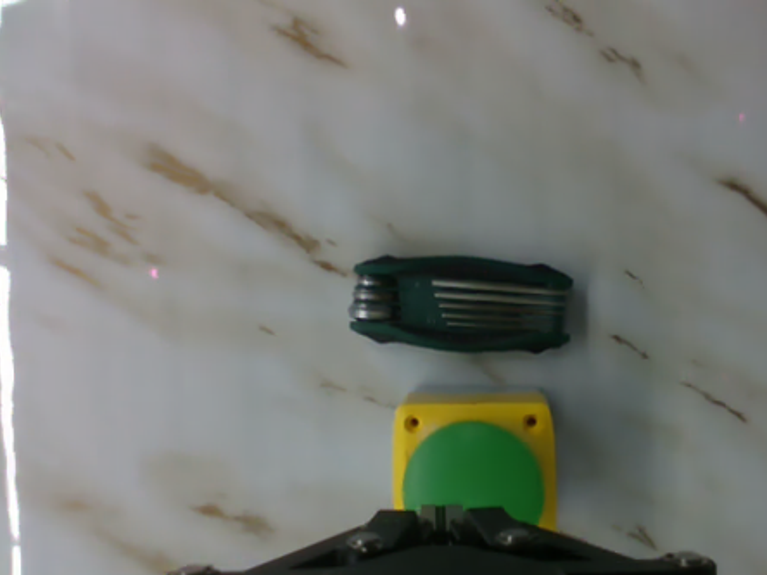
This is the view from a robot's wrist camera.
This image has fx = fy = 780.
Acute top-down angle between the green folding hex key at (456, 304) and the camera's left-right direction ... 0 deg
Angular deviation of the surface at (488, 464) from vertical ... 73 deg
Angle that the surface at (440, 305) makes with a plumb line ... 85 deg
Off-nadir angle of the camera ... 7 deg
